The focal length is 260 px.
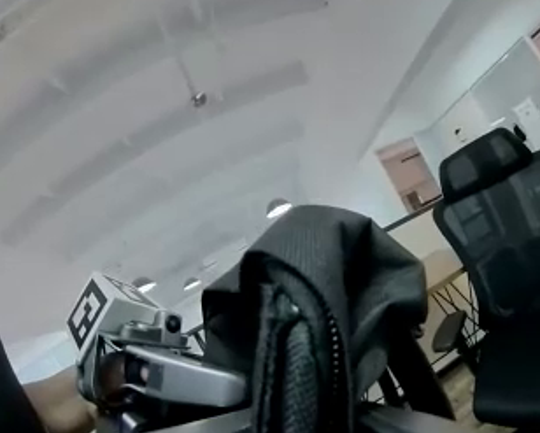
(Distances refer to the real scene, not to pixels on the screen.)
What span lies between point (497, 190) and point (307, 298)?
41.75 inches

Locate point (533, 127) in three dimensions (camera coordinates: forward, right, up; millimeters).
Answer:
(2322, 3225, 1325)

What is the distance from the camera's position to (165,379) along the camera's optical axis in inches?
6.45

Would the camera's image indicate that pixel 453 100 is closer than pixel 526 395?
No

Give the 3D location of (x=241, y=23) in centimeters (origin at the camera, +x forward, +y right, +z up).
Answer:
(250.9, -36.3, 195.3)

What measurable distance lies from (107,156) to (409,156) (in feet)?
15.164

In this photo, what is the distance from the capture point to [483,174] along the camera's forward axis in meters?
0.781

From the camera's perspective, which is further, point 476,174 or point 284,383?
point 476,174

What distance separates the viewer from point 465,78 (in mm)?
3076

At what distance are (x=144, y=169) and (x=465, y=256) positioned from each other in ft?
13.672

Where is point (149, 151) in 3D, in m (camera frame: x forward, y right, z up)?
(3.750, -1.699, 0.930)

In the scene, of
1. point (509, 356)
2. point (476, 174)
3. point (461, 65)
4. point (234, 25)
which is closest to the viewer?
point (509, 356)

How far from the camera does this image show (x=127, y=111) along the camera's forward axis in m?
3.013

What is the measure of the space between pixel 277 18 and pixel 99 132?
2.366 meters

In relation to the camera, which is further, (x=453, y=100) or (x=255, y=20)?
(x=453, y=100)

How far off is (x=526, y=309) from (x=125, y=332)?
1160mm

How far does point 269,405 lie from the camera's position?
7.0cm

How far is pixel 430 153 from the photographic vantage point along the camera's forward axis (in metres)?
4.157

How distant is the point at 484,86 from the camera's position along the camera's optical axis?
9.300 feet

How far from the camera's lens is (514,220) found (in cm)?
70.1

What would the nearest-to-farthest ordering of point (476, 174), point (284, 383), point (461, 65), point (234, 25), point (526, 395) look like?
1. point (284, 383)
2. point (526, 395)
3. point (476, 174)
4. point (234, 25)
5. point (461, 65)

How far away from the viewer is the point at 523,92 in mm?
2311

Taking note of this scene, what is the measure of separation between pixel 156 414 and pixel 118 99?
11.159 feet
